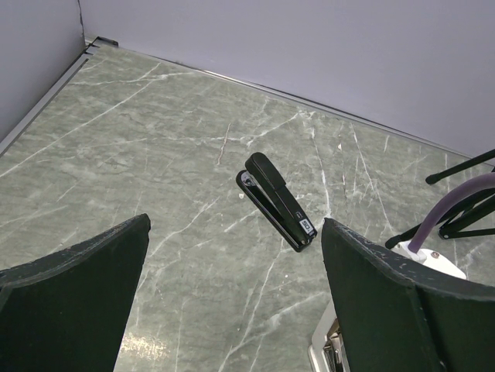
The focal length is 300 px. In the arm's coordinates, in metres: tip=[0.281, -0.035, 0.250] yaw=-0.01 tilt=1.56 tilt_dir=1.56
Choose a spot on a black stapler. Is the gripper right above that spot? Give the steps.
Black stapler: at (272, 198)
Spot straight below the gripper: (178, 336)
Error right in the picture ≈ 0.100 m
Error up in the picture ≈ 0.181 m
Picture right, in the arm's axes = (cos(yaw), sin(yaw)) = (cos(-0.01), sin(-0.01)) = (1.000, -0.010)
Picture up, in the arm's axes = (-sin(yaw), cos(yaw)) = (0.010, 1.000)
Move = error right × picture right + error up × picture up = 0.100 × (1.000, -0.010) + 0.181 × (0.010, 1.000) = (0.102, 0.180) m
Target = tip + move = (0.281, -0.035) + (0.102, 0.180) = (0.383, 0.145) m
Distance to move = √(0.102² + 0.180²) = 0.207 m
Lined up (within 0.02 m)? 0.207 ≥ 0.02, so no
